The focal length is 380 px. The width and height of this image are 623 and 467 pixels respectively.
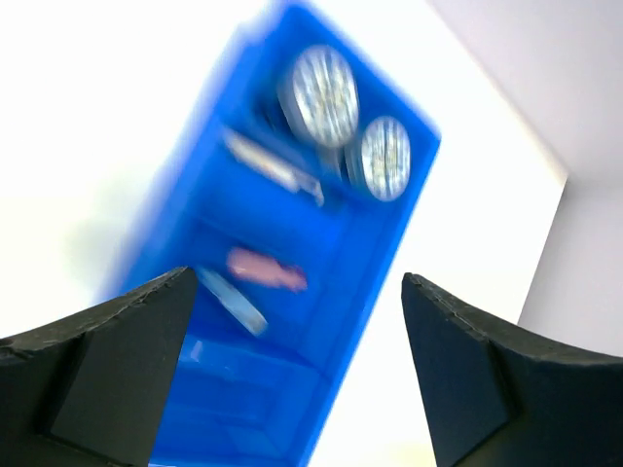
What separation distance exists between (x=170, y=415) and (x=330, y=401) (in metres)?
0.141

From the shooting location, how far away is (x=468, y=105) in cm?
52.4

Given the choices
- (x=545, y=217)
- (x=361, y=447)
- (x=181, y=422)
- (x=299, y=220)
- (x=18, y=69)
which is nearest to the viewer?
(x=18, y=69)

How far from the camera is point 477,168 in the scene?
0.552 metres

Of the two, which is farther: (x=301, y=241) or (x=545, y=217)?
(x=545, y=217)

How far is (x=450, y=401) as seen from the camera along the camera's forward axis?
98 mm

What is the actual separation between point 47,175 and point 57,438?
26.4 centimetres

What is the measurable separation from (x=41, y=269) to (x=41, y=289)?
1.6 centimetres

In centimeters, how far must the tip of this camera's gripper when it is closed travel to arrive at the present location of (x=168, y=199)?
18.6

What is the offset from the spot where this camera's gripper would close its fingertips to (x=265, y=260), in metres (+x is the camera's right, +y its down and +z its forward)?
(-0.038, 0.005, 0.214)

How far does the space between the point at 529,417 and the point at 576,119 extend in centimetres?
59.5

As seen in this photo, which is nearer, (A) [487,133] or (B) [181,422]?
(B) [181,422]

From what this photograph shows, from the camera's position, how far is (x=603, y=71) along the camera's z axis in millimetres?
431

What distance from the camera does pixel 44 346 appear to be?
2.86 inches

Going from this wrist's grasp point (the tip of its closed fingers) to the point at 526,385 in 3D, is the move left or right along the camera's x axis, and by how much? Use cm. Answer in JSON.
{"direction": "right", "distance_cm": 4.2}

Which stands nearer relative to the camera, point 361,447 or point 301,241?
point 301,241

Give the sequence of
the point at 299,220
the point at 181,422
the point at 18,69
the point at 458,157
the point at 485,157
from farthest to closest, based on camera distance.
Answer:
the point at 485,157
the point at 458,157
the point at 299,220
the point at 181,422
the point at 18,69

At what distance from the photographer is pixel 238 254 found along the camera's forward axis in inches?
14.11

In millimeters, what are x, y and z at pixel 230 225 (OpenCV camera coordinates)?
(-75, -11, 354)

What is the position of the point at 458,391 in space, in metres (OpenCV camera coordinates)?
(0.036, 0.038, 0.092)

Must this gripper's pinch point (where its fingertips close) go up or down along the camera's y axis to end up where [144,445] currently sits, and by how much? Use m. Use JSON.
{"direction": "down", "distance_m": 0.043}

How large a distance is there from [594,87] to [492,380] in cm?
53.0

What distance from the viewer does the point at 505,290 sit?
24.79 inches

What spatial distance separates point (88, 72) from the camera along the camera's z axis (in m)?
0.283

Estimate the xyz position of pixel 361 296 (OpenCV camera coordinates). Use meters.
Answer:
(0.047, 0.056, 0.362)

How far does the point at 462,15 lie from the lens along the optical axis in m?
0.430

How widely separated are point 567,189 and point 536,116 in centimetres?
23.8
